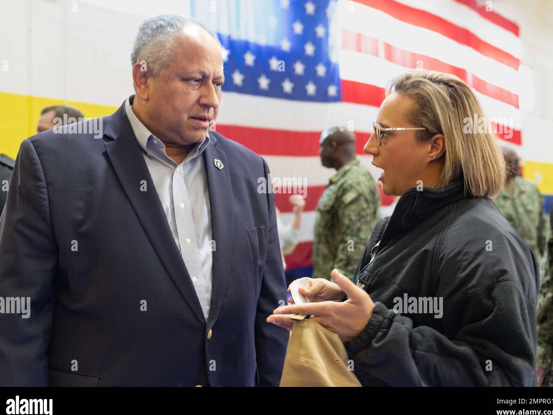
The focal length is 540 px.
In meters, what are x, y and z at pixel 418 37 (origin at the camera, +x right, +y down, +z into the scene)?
(1.68, -2.01, 6.42)

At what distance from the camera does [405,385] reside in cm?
122

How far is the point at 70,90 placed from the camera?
11.5 ft

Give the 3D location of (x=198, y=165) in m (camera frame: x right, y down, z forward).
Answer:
(-0.25, -0.13, 1.73)

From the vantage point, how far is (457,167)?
1.42 m

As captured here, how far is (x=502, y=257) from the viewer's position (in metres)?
1.20

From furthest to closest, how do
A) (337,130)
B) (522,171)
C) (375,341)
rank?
(522,171)
(337,130)
(375,341)

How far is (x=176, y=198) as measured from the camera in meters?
1.61

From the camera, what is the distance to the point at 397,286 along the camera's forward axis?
132 cm

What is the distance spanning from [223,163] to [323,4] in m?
4.09

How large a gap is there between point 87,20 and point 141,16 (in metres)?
0.42

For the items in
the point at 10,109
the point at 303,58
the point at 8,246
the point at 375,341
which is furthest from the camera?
the point at 303,58

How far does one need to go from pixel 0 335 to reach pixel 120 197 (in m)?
0.48

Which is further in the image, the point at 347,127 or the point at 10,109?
the point at 347,127

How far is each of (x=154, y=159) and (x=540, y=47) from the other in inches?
349

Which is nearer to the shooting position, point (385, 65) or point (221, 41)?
point (221, 41)

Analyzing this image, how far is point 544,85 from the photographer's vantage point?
29.8ft

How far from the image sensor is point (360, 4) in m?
5.72

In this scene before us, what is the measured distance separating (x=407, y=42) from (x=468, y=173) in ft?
17.5

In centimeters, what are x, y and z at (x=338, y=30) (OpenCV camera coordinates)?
(63, -180, 553)

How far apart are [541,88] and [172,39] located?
29.3ft

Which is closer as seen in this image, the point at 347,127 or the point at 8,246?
the point at 8,246

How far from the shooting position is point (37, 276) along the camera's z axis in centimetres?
144
